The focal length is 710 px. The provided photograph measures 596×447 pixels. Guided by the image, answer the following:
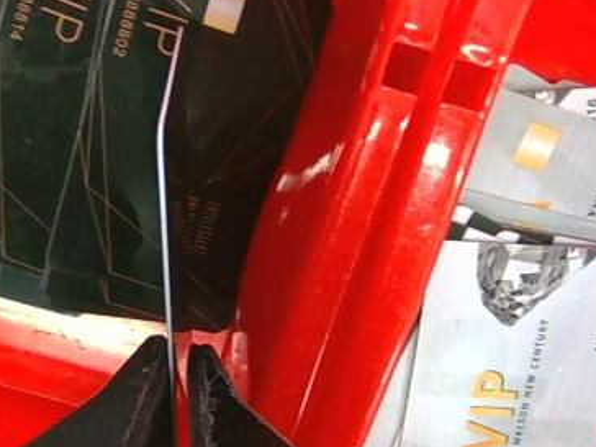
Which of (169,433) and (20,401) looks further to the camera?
(20,401)

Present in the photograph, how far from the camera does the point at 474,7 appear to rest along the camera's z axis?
0.117 metres

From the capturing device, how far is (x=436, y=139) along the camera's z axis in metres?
0.120

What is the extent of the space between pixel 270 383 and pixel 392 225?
3.8 cm

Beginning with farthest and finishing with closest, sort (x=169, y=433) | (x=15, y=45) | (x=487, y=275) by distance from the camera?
(x=487, y=275) > (x=15, y=45) > (x=169, y=433)

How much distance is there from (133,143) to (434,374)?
100 mm

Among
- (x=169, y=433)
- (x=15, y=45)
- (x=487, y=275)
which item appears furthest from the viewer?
(x=487, y=275)

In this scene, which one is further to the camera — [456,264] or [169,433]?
[456,264]

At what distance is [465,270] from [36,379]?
12.7 centimetres

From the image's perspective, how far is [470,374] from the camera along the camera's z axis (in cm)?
19.5

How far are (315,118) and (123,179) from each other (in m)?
0.053

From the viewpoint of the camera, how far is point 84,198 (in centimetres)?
17.6

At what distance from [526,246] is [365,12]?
0.080m

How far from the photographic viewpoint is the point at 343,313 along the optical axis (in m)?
0.127

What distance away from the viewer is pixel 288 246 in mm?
142

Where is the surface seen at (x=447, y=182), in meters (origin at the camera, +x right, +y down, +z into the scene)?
(0.024, -0.007, 0.122)

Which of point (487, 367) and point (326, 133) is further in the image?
point (487, 367)

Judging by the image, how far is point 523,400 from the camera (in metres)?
0.199

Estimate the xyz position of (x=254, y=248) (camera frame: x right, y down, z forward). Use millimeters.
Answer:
(-11, 6, 171)

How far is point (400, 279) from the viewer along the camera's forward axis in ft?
0.409

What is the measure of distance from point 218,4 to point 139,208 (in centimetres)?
5.4

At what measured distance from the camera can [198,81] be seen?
0.176m

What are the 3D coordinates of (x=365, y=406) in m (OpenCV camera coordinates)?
(0.012, 0.033, 0.128)
